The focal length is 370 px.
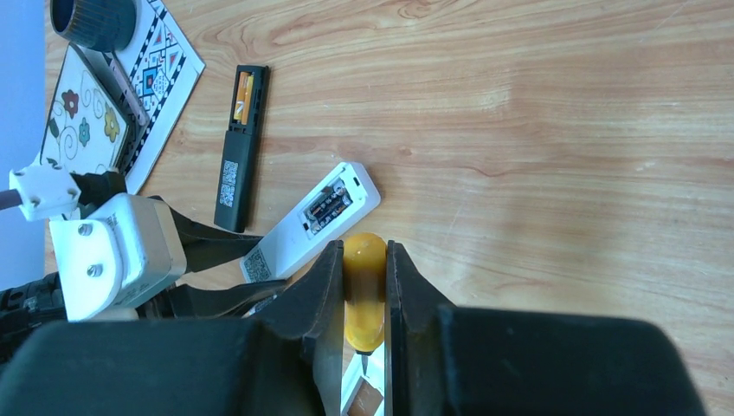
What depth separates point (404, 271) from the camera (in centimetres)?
10.5

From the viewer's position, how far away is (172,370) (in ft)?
0.103

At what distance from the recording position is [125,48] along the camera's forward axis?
47.0 cm

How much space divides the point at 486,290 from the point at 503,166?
77 mm

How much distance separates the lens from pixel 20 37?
2.032 feet

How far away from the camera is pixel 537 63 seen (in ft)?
0.691

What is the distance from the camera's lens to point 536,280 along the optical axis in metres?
0.213

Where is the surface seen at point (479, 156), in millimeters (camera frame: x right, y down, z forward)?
(72, -31, 230)

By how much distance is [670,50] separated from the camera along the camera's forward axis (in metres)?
0.179

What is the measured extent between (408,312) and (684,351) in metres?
0.184

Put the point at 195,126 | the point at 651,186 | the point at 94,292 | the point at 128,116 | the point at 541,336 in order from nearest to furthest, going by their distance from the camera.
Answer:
the point at 541,336
the point at 94,292
the point at 651,186
the point at 195,126
the point at 128,116

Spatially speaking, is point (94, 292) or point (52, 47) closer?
point (94, 292)

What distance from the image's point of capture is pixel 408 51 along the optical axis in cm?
25.5

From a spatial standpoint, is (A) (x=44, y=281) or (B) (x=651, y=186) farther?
(A) (x=44, y=281)

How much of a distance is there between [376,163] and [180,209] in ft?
0.844

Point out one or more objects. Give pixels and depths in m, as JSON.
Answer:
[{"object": "batteries", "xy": [328, 204], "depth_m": 0.268}, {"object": "black remote", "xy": [238, 160], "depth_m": 0.332}, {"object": "orange-tipped battery", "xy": [243, 95], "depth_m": 0.330}, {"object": "yellow-handled screwdriver", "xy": [365, 295], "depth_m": 0.132}]

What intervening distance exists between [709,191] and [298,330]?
0.205m

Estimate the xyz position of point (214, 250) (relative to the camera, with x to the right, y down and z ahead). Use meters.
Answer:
(-0.111, 0.033, 0.277)
